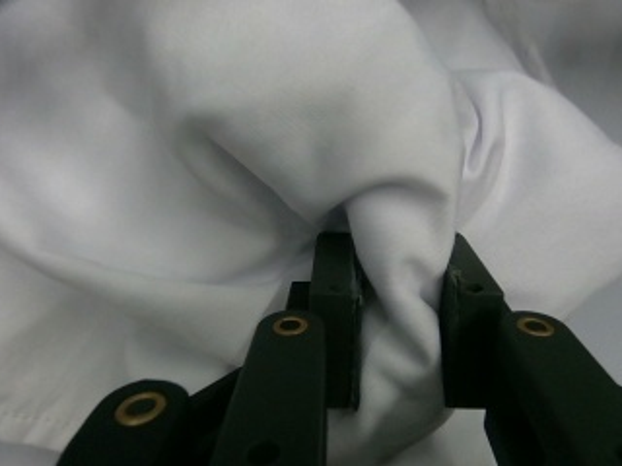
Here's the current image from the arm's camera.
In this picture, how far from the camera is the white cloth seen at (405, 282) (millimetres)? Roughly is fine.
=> 81 millimetres, roughly.
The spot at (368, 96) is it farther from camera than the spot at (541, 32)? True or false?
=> False.
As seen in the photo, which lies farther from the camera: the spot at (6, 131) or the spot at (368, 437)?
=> The more distant is the spot at (6, 131).
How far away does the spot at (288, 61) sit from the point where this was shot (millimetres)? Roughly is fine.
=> Somewhere near 81 millimetres.
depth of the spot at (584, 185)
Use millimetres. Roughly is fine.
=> Estimated at 98 millimetres.
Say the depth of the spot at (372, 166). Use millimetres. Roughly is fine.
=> The depth is 82 millimetres.
